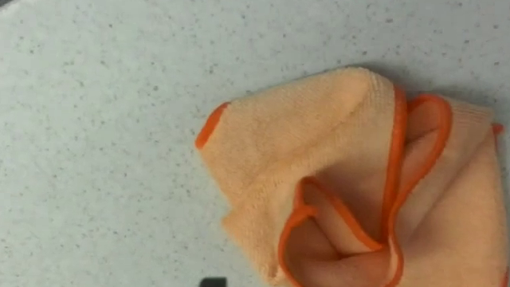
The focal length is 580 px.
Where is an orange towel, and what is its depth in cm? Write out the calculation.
Position in the image: (355, 170)
Edge pixels: (211, 175), (502, 197)
Span in pixels = sqrt((502 - 211)^2 + (197 - 175)^2) = 292 px
Real span: about 16.3 cm
Distance from the camera = focal length * real span / span in pixels = 580 * 16.3 / 292 = 32.4 cm
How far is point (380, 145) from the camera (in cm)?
29.6
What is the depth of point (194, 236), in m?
0.359
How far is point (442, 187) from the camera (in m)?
0.311
